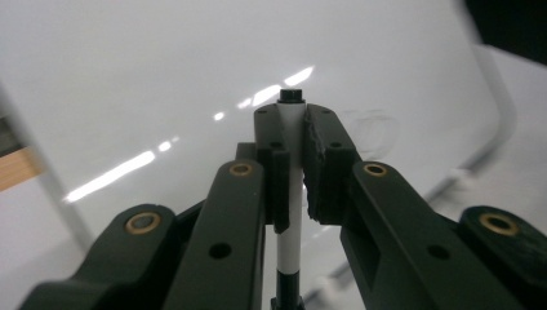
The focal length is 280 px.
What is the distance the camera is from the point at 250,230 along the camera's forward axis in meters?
0.059

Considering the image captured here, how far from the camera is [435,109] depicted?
26.9 centimetres

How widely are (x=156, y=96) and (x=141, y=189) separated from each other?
0.204 feet

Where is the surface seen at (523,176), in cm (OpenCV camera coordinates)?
(27.0, 2.3, 30.0)

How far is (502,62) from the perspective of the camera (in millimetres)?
433

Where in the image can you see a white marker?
(290,238)

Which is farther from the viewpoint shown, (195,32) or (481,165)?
(481,165)

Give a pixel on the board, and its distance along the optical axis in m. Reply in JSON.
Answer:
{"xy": [160, 78], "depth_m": 0.189}

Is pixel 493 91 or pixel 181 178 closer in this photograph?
pixel 181 178

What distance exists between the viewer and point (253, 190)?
0.237 ft

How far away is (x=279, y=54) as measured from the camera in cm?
22.0

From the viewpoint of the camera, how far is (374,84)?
0.248 meters

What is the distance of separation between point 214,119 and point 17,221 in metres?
0.272

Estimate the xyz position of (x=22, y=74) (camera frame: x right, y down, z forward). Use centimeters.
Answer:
(-14.8, -4.8, 16.3)

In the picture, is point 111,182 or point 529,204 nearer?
point 111,182

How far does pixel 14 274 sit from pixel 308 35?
34.6 cm

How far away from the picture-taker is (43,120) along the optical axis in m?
0.164

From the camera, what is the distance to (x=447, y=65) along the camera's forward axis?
279 millimetres
